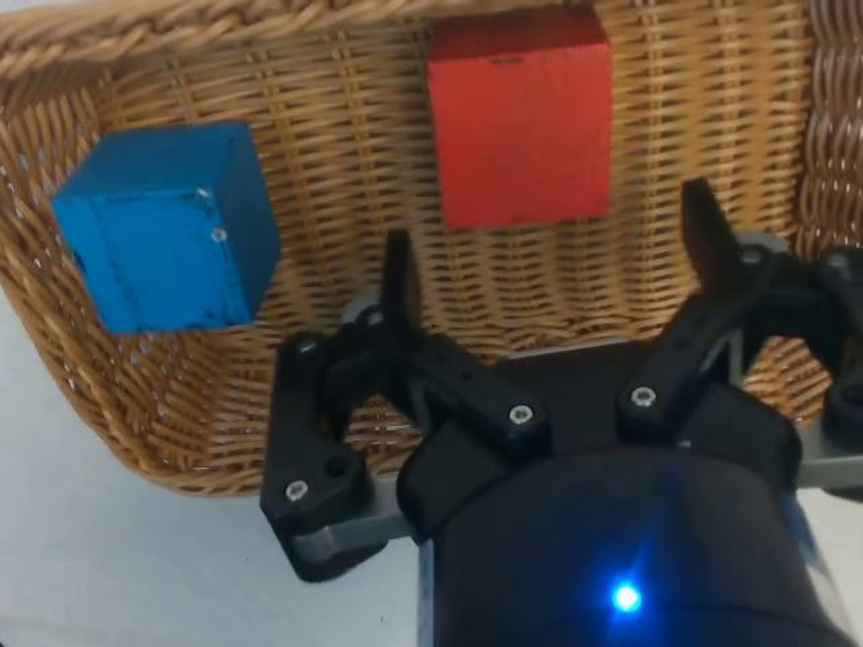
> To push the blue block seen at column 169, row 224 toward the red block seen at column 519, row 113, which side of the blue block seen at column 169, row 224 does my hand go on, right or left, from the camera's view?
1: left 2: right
1: left
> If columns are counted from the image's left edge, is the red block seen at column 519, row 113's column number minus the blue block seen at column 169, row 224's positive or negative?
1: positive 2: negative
1: positive
